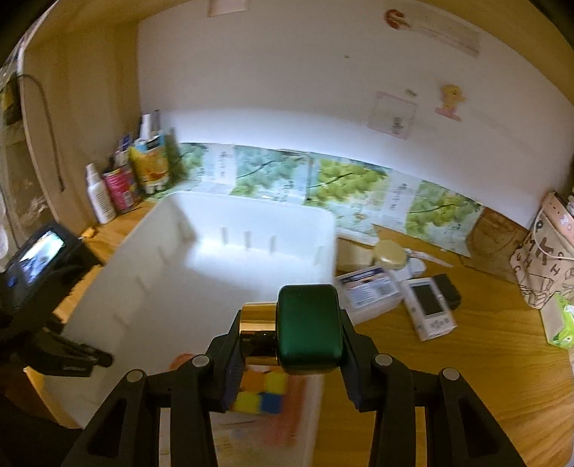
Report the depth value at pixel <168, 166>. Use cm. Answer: 51.6 cm
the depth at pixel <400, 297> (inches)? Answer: 10.5 in
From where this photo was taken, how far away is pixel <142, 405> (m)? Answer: 0.046 m
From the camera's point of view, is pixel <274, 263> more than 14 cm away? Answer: yes
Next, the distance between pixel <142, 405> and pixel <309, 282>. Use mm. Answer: 273 mm
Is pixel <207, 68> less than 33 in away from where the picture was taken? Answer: yes
